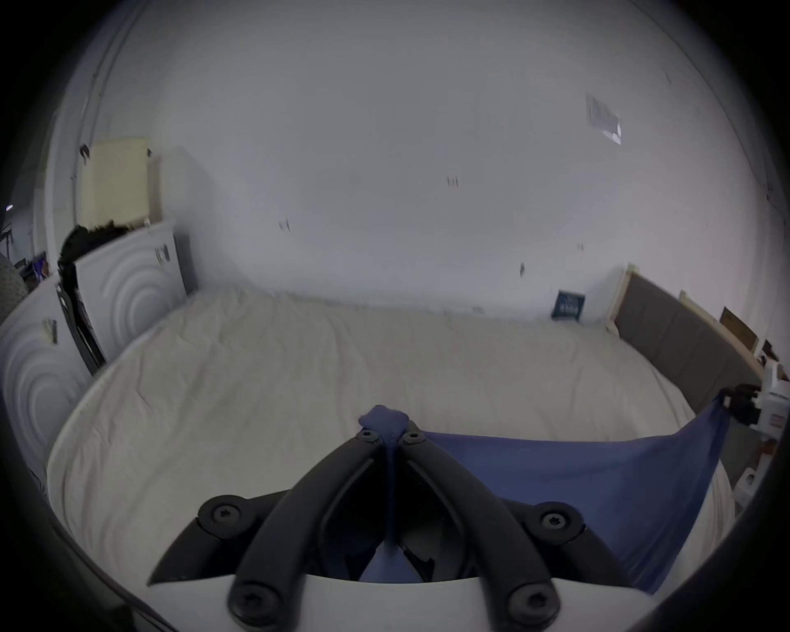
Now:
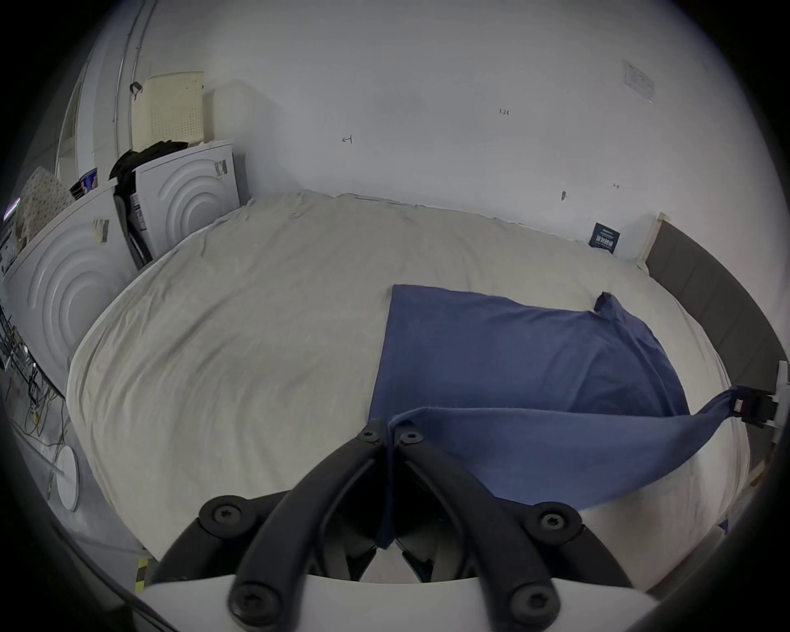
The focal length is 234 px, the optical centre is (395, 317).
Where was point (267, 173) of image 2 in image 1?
[211, 259]
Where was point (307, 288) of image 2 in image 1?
[224, 464]
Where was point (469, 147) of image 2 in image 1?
[414, 230]
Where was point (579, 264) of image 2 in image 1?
[538, 363]
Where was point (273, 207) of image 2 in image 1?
[209, 313]
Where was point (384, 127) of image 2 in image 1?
[320, 212]
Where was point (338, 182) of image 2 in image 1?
[279, 273]
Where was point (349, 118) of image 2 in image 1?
[285, 202]
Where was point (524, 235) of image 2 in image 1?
[475, 333]
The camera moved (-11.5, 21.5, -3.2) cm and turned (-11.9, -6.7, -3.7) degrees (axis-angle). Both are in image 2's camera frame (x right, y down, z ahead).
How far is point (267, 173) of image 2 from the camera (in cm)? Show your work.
Match in image 1: (211, 259)
Lens distortion: too large to triangulate
Depth by eye ≈ 97.2 cm
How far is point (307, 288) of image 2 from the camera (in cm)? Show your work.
Match in image 1: (224, 464)
Lens distortion: too large to triangulate
Depth by eye ≈ 38.3 cm
